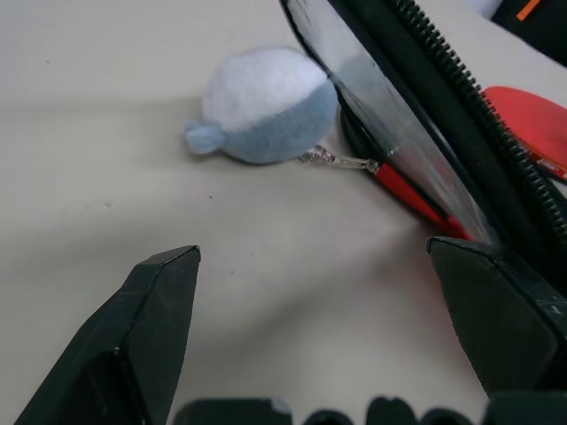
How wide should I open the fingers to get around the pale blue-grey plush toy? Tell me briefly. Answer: I'd say 7.4 cm.
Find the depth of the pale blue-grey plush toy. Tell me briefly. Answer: 18.1 cm, roughly.
